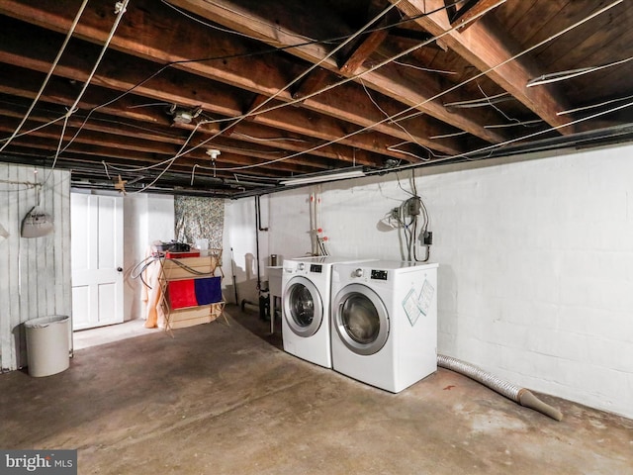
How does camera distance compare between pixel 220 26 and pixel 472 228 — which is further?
pixel 472 228

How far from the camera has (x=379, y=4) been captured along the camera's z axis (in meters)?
1.29

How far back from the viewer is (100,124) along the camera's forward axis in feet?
7.33

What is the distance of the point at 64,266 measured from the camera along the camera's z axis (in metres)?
3.35

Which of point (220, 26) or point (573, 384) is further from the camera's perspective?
point (573, 384)

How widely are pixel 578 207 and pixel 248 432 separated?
111 inches

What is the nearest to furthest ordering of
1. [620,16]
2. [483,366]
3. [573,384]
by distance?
[620,16] → [573,384] → [483,366]

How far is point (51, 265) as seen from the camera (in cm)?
328

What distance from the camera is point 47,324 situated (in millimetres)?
3010

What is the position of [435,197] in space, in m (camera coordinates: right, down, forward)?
(1.17, -0.39, 3.20)

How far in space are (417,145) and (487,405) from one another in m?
2.25

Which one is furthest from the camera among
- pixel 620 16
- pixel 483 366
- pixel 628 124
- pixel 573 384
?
pixel 483 366

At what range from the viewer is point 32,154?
3074 mm

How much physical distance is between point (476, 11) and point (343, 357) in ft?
8.57

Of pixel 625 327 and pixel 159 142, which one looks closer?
pixel 625 327

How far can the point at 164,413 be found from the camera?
2.38m

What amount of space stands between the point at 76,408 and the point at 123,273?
261 cm

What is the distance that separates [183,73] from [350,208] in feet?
8.13

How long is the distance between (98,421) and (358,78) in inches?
109

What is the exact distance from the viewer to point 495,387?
2.62 meters

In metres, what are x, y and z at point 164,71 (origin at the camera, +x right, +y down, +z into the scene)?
(-0.82, -0.90, 1.77)

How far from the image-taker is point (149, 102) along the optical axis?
6.84 feet

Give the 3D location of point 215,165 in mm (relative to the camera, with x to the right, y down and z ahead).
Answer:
(-1168, -826, 3770)
